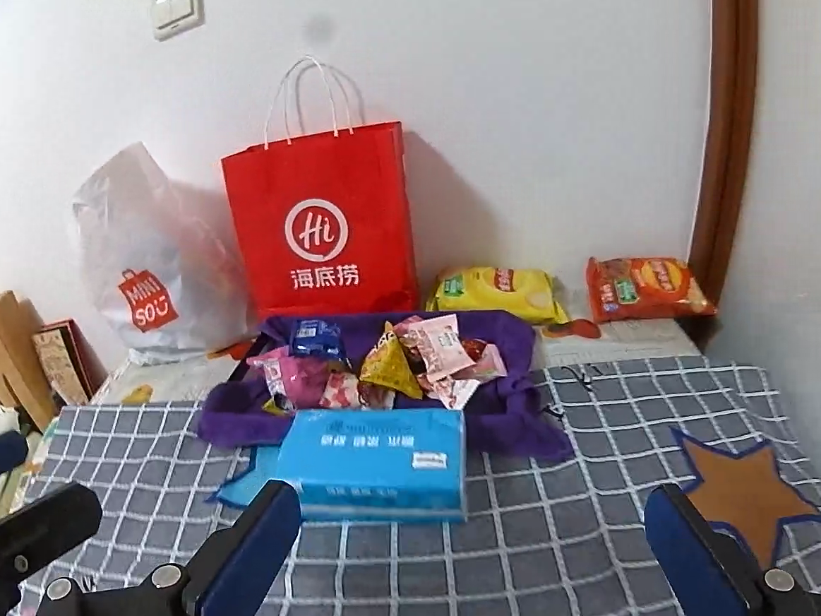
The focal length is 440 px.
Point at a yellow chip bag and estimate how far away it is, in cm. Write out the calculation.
Pixel: (525, 293)
Edge pixels: (436, 285), (554, 298)
Span in pixels = sqrt((554 - 436)^2 + (298 - 285)^2) = 119 px
Real span: about 16.5 cm
Depth = focal length * real span / span in pixels = 440 * 16.5 / 119 = 61.0 cm
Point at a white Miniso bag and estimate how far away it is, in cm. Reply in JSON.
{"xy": [160, 273], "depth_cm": 46.4}
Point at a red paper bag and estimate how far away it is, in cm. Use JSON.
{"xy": [321, 210], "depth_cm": 49.2}
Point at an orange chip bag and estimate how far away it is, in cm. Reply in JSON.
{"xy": [642, 287], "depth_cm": 60.6}
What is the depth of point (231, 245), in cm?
58.7
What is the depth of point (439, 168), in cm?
57.1
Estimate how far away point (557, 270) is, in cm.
67.8
